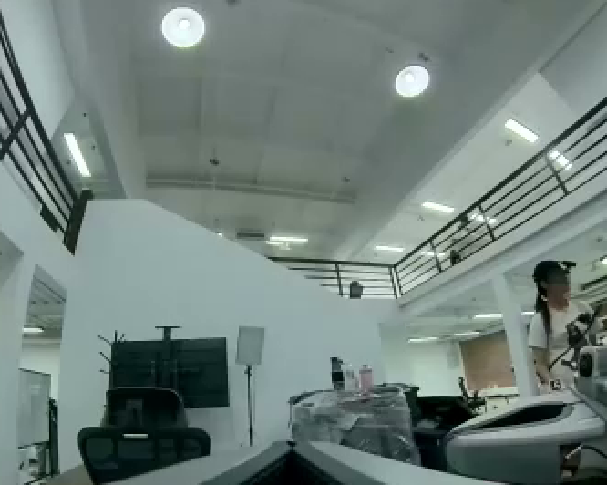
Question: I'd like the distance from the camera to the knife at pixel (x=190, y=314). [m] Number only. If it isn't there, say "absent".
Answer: absent

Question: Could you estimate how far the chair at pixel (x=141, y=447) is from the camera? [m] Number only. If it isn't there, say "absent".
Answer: 0.70

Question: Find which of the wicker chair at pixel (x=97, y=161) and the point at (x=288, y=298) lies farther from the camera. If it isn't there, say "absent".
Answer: absent

